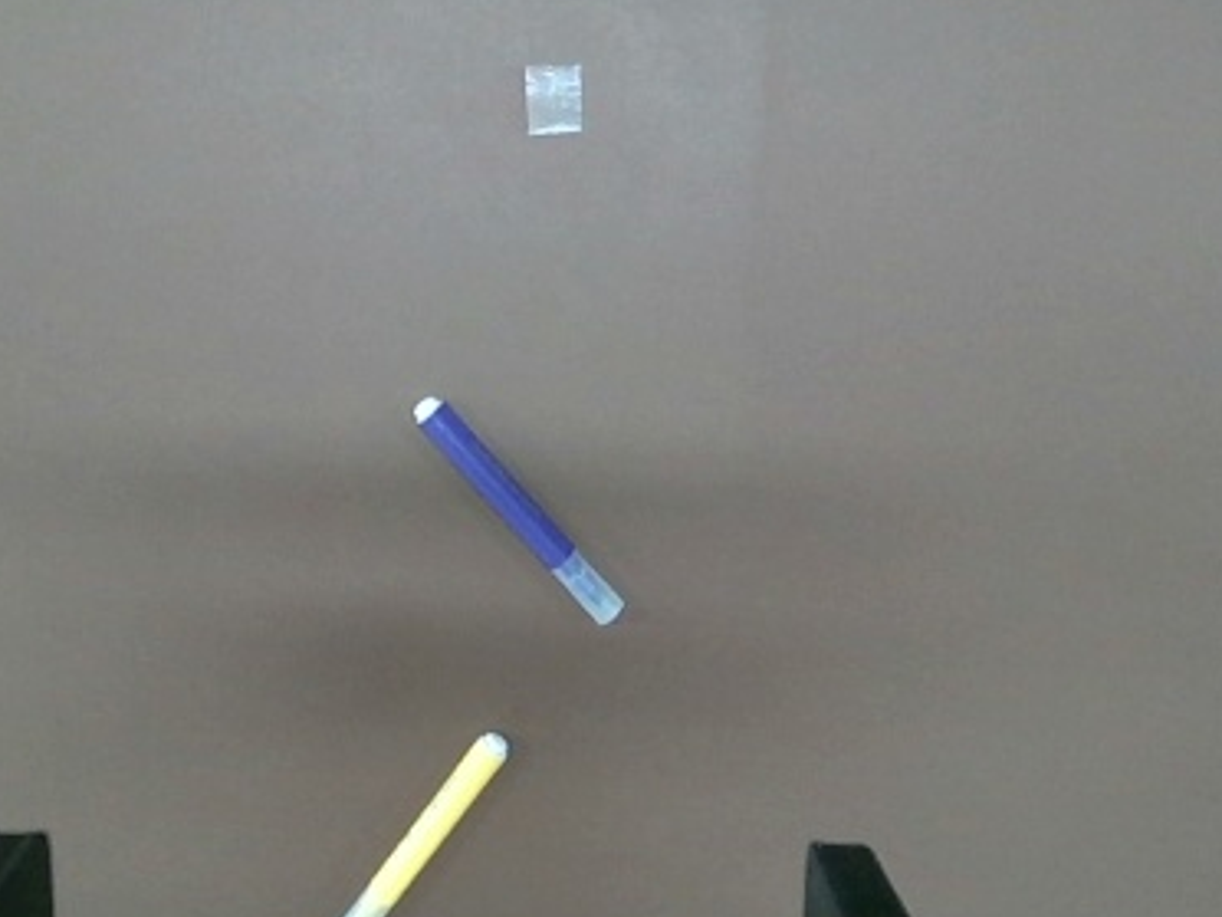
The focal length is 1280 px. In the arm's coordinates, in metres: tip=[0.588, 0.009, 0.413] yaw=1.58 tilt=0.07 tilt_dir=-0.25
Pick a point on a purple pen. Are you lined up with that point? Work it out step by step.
Purple pen: at (448, 432)
Where the gripper would land: (506, 382)
Gap right in the picture ≈ -0.027 m
Gap up in the picture ≈ -0.022 m
Picture right, in the arm's axes = (cos(yaw), sin(yaw)) = (cos(1.58), sin(1.58)) = (-0.009, 1.000)
Picture up, in the arm's axes = (-sin(yaw), cos(yaw)) = (-1.000, -0.009)
Move = gap right · picture right + gap up · picture up = -0.027 · (-0.009, 1.000) + (-0.022) · (-1.000, -0.009) = (0.022, -0.027) m
Target = tip + move = (0.588, 0.009) + (0.022, -0.027) = (0.610, -0.018) m
Length of the move = √(0.022² + (-0.027)²) = 0.035 m
Lined up (within 0.02 m)? 0.035 ≥ 0.02, so no
